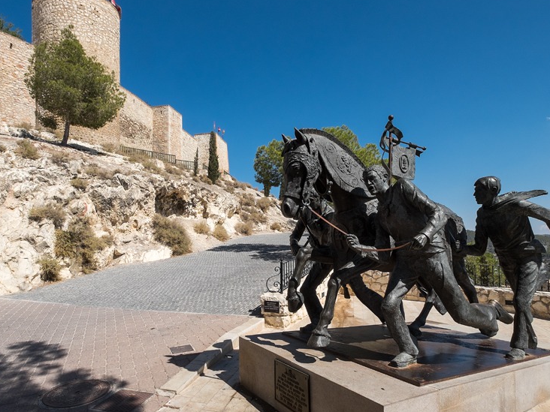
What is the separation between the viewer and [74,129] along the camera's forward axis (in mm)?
24308

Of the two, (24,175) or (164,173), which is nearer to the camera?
(24,175)

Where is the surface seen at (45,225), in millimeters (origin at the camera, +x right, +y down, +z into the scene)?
(-8561, 735, 11863)

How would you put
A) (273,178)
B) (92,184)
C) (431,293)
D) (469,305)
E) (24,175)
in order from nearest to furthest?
1. (469,305)
2. (431,293)
3. (24,175)
4. (92,184)
5. (273,178)

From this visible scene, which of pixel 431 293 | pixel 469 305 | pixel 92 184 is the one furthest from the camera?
pixel 92 184

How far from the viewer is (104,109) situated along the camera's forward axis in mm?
19352

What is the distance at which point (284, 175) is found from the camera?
11.7 feet

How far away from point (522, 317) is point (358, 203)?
6.76 ft

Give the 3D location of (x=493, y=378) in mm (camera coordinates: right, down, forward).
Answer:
(1884, 1504, 3004)

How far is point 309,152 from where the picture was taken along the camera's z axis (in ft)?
11.7

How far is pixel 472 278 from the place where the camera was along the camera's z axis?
10765 mm

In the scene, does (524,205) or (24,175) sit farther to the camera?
(24,175)

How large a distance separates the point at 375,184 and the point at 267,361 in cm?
221

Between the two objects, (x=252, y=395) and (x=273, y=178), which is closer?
(x=252, y=395)

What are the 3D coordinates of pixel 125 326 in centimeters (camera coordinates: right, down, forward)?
(-307, 247, 662)

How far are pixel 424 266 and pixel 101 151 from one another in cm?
2220

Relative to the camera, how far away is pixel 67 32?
21751 millimetres

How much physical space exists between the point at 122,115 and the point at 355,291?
3030 cm

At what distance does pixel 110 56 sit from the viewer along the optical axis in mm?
27099

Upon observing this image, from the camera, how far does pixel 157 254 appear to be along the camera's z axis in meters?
15.9

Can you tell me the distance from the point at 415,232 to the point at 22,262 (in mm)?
12495

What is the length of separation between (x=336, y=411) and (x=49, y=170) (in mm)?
14992

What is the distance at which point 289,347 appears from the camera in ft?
12.2
